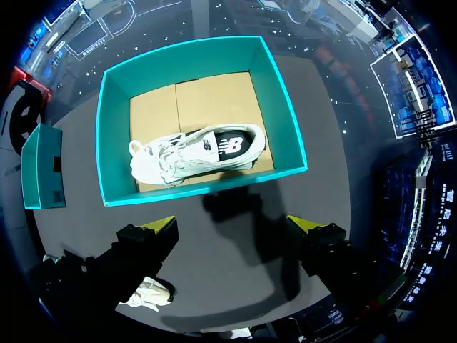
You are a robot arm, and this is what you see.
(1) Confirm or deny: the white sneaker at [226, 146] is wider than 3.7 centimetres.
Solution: Yes
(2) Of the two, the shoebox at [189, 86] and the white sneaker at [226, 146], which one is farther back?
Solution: The shoebox
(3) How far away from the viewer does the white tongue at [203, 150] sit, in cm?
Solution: 25.3 centimetres
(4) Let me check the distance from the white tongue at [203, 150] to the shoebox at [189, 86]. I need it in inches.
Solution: 8.8 inches
